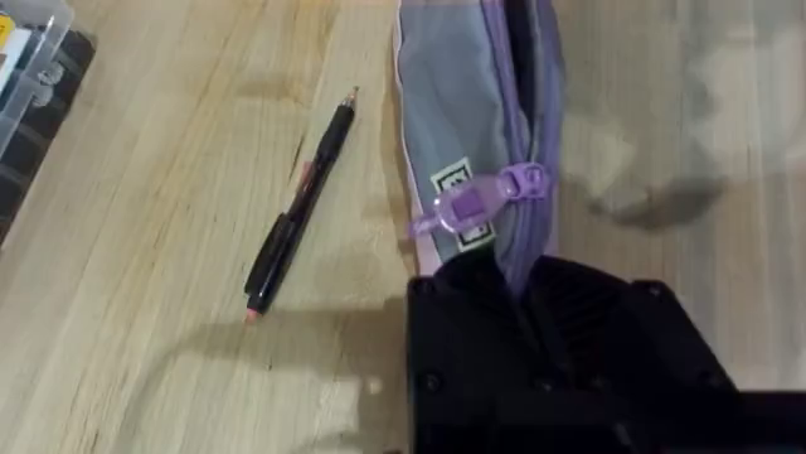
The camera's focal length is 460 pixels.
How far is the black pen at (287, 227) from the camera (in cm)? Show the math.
True span ≈ 14.3 cm
Edge pixels: (249, 311), (352, 91)
Span in the image = √((352 − 249)² + (311 − 91)²) = 243 px
Distance = focal length × true span / span in the image = 460 × 14.3 / 243 = 27.1 cm
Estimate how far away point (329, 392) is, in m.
0.229
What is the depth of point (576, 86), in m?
0.296
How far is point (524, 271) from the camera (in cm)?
17.2
